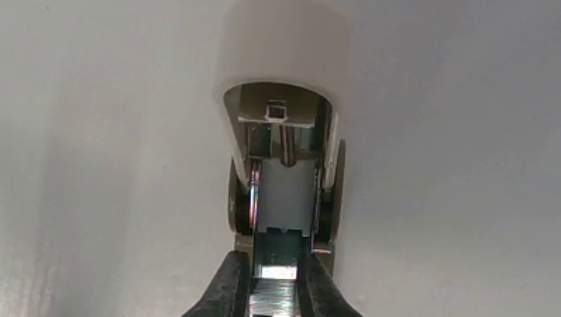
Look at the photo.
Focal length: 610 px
<question>What is the true 3D distance from point <158, 86> to point <546, 165>? Tell me briefly.</question>
<answer>Roughly 107 millimeters in a straight line.</answer>
<question>Report the depth value at point <513, 144>. Tell me briefly.</question>
<answer>Point <513, 144> sits about 163 millimeters away.</answer>
<question>How far into the scene is point <533, 0>, counting from the camera? Tell me briefly.</question>
<answer>I'd say 157 millimeters.</answer>
<question>Can you tell how far point <546, 165> is from the camera? Tell me briefly.</question>
<answer>The depth is 163 millimeters.</answer>
<question>From the camera's point of view, how much farther is point <437, 82> than point <306, 254>? Tell me briefly.</question>
<answer>My estimate is 24 millimeters.</answer>
<question>Are the camera and point <467, 204> separated by more than 100 millimeters? Reply YES or NO.</question>
<answer>YES.</answer>
<question>depth from camera for point <158, 86>
Tell me briefly.</question>
<answer>Estimated at 168 millimeters.</answer>
